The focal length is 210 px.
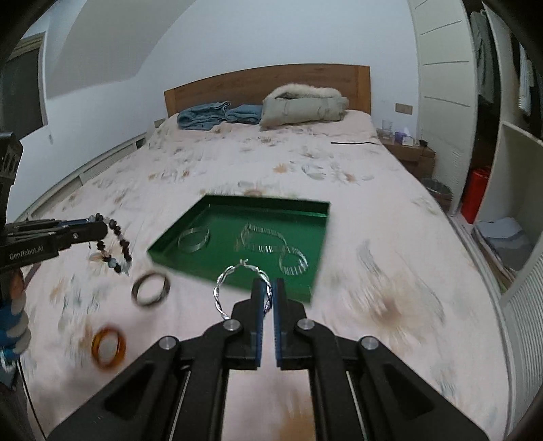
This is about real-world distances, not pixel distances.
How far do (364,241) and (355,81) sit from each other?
1528 millimetres

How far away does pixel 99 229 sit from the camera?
153 mm

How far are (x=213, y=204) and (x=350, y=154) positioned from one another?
1.829 ft

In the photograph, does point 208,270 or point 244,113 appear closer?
point 208,270

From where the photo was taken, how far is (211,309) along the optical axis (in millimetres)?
267

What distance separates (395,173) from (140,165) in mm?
1256

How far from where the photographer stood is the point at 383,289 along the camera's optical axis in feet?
0.827

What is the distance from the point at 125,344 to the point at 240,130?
134.5cm

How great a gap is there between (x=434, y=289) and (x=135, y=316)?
0.462 m

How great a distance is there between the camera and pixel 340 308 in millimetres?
245

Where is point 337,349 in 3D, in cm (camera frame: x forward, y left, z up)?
(6.2, -2.5, -4.3)

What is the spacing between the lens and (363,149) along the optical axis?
788 millimetres

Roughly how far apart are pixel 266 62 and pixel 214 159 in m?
1.173

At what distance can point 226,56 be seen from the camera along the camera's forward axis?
1305mm

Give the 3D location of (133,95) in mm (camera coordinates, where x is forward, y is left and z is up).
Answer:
(1570, 1481, 1457)

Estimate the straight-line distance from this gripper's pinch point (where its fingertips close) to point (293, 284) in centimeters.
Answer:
17.1

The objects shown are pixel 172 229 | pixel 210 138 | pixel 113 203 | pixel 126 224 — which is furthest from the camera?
pixel 210 138

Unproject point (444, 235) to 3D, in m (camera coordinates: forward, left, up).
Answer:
(0.319, -0.365, -0.015)

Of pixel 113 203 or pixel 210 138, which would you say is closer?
pixel 113 203

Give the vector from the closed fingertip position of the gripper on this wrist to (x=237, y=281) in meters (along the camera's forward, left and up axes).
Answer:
(0.158, 0.045, -0.039)

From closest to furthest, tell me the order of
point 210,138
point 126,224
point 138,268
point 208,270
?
point 208,270
point 138,268
point 126,224
point 210,138

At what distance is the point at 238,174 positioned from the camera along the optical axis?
0.648 meters

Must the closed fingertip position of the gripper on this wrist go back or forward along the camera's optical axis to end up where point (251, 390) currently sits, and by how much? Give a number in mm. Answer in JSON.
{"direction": "forward", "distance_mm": 45}

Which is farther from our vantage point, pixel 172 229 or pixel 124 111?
pixel 124 111

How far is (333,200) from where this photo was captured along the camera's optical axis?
46.9 cm

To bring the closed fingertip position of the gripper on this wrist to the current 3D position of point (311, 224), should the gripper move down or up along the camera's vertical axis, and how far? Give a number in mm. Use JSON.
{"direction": "up", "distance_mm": 44}

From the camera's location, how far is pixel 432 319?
19.4 centimetres
